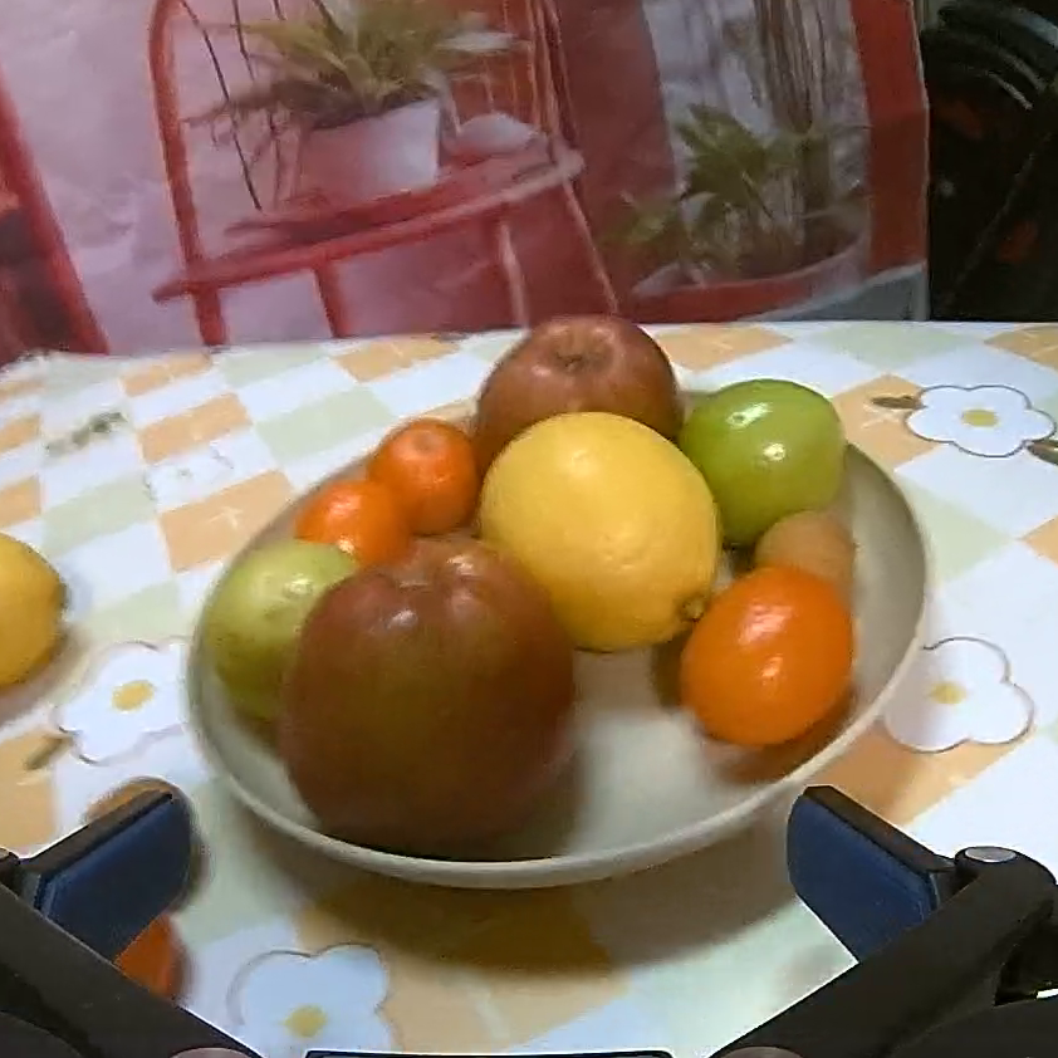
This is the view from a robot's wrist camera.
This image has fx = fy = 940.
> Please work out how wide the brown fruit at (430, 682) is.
0.057 m.
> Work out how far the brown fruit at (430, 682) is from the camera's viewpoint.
0.170 m.
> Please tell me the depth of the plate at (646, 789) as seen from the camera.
0.200 m.
